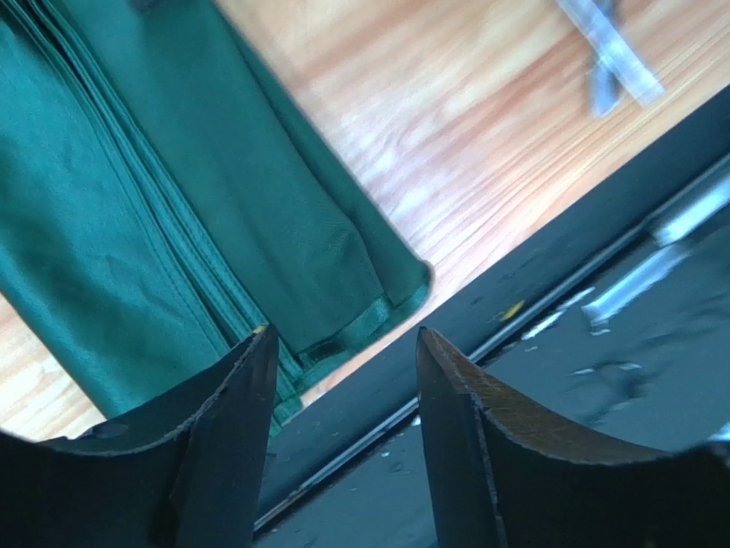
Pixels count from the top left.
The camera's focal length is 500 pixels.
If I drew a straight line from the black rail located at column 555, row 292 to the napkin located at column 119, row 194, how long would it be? 22.0 centimetres
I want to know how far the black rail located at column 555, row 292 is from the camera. 26.1 centimetres
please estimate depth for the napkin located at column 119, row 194 22.1 centimetres
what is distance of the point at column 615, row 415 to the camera 26.7 centimetres
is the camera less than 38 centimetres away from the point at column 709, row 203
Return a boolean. True
